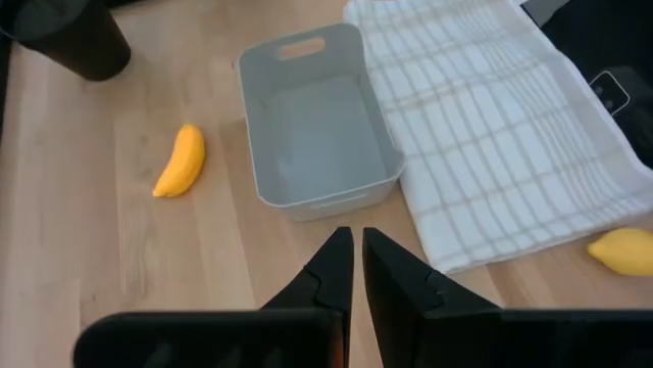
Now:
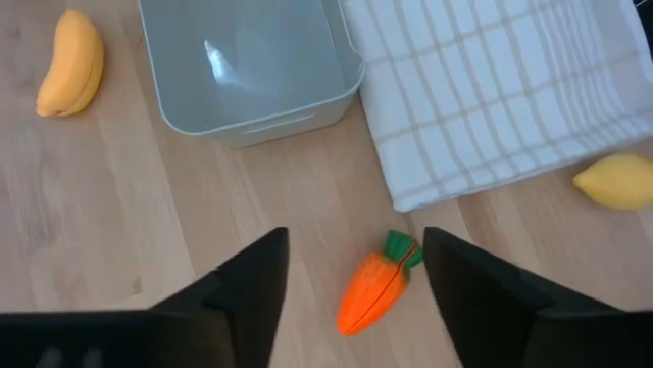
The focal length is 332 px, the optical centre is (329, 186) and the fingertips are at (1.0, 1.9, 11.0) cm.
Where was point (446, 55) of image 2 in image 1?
[466, 152]
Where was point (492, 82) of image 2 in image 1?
[505, 171]
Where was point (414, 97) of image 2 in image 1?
[443, 183]
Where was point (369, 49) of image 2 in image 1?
[405, 147]
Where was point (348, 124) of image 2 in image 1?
[390, 204]
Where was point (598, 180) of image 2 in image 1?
[608, 248]
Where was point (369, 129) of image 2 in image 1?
[408, 208]
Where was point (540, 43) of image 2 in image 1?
[540, 142]
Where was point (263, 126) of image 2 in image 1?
[329, 202]
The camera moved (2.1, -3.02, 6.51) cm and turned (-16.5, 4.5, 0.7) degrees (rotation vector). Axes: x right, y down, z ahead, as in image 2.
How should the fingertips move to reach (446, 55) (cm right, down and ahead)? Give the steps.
Match in image 1: (466, 152)
Lens distortion: small
With the camera's turn undone = (466, 152) rotated by (16.5, -4.5, -0.7) degrees = (444, 50)
Shift in y = 50 - 55 = -5 px, too small to triangulate
Depth ≈ 27.9 cm
Right of the camera ≈ 10.0 cm
Down from the camera ≈ -11.1 cm
From the fingertips = (right, down, depth) - fingertips = (10.0, -11.1, 27.9) - (1.0, 1.9, 11.0) = (9.0, -13.0, 16.9) cm
Between the fingers? no
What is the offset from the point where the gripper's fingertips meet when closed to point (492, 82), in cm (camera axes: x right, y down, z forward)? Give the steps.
Match in image 1: (505, 171)
Lens distortion: small
With the camera's turn undone = (505, 171) rotated by (16.5, -4.5, -0.7) degrees = (481, 72)
Shift in x = 481 - 492 = -11 px
Pixels from centre = 481 - 329 = 152 px
Depth = (focal length × move right - pixels from centre × move ahead) / shift = (332 × 2.1 - 152 × 6.51) / (-11) = (697.2 - 989.52) / (-11) = -292.32 / (-11) = 26.6 cm
Right of the camera ≈ 13.2 cm
Down from the camera ≈ -8.5 cm
From the fingertips = (right, down, depth) - fingertips = (13.2, -8.5, 26.6) - (1.0, 1.9, 11.0) = (12.2, -10.4, 15.6) cm
Between the fingers? no
